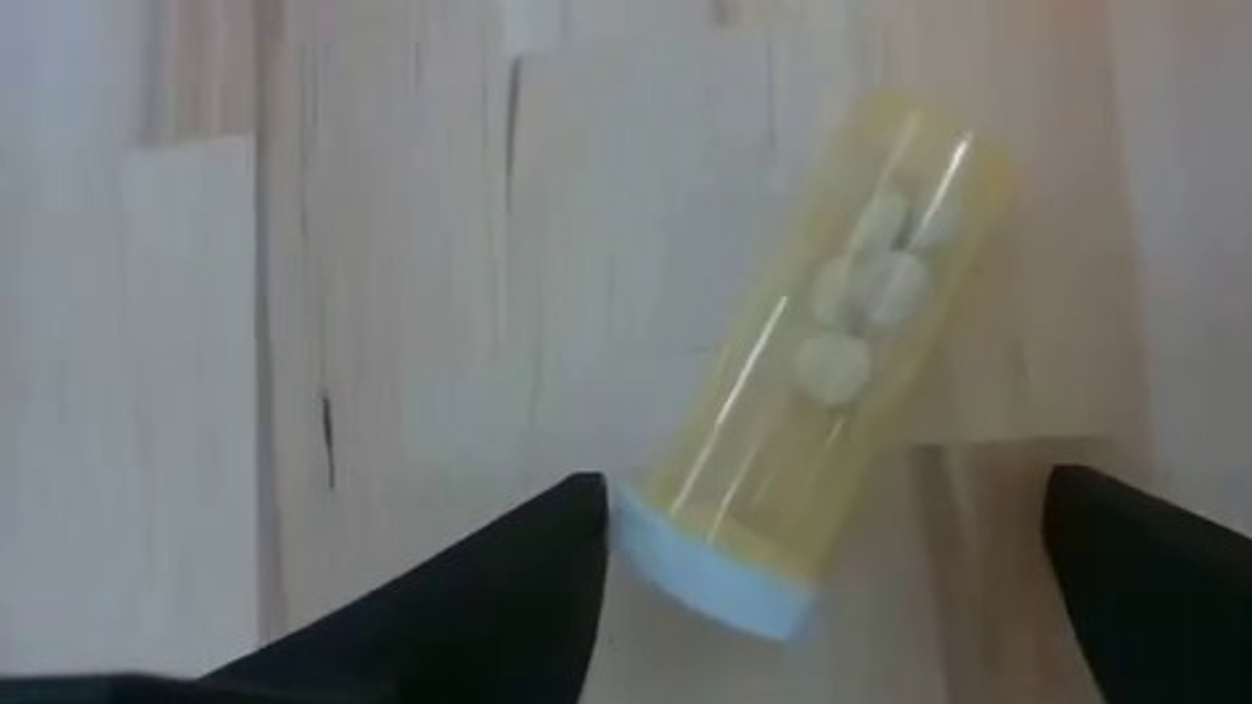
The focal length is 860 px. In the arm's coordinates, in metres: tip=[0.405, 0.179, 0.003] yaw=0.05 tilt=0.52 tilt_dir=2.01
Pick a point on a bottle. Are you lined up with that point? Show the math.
Bottle: at (800, 390)
Where the gripper would land: (823, 507)
Error right in the image ~ -0.002 m
Error up in the image ~ 0.015 m
Image right, in the arm's axes = (cos(yaw), sin(yaw)) = (cos(0.05), sin(0.05)) = (0.999, 0.050)
Image up, in the arm's axes = (-sin(yaw), cos(yaw)) = (-0.050, 0.999)
Move = error right * image right + error up * image up = -0.002 * (0.999, 0.050) + 0.015 * (-0.050, 0.999) = (-0.003, 0.015) m
Target = tip + move = (0.405, 0.179) + (-0.003, 0.015) = (0.402, 0.194) m
Distance to move = sqrt((-0.003)**2 + 0.015**2) = 0.015 m
Lined up (within 0.02 m)? 0.015 < 0.02, so yes
